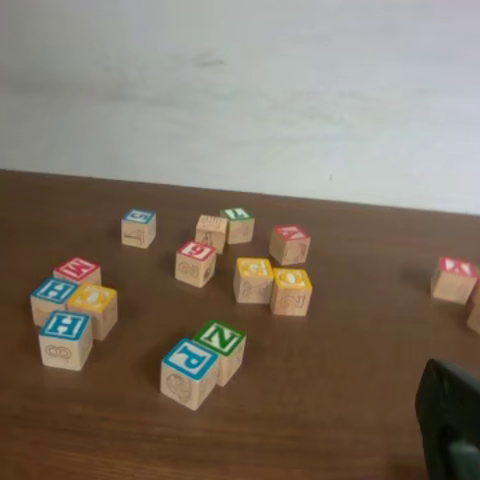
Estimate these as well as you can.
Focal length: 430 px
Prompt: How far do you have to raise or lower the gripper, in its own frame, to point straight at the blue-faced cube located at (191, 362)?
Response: Down by 0.129 metres

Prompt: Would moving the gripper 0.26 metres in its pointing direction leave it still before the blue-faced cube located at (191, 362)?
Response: Nope

